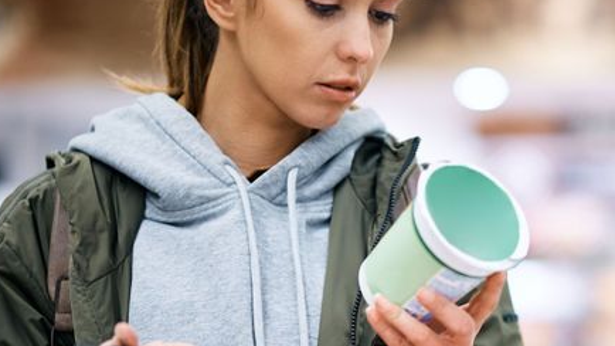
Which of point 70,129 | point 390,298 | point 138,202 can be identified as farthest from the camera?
point 70,129

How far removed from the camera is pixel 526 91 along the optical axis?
10.6m

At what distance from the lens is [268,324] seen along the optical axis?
5.03 ft

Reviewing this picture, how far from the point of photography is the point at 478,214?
134 centimetres

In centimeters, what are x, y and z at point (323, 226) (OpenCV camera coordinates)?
(2, 6, 160)

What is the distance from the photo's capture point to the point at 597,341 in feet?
41.4

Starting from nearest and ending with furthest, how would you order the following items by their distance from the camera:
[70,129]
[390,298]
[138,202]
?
[390,298] → [138,202] → [70,129]

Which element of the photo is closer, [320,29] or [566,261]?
[320,29]

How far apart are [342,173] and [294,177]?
56 mm

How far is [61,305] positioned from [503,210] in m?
0.47

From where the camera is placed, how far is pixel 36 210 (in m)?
1.55

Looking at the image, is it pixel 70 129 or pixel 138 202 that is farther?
pixel 70 129

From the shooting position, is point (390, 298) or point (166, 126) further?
point (166, 126)

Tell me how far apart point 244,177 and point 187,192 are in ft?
0.27

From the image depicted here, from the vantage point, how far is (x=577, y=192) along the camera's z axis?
13.0 meters

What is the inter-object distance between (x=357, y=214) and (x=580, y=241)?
455 inches

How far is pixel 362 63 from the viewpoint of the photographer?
1534 millimetres

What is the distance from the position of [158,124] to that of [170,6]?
21 cm

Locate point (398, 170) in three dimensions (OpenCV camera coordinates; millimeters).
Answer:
(96, -2, 1585)

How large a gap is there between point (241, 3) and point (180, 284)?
31cm

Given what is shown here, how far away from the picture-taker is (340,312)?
1.50m

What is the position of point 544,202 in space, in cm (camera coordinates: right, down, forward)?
(208, 25, 1308)

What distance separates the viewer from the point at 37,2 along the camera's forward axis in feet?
30.9
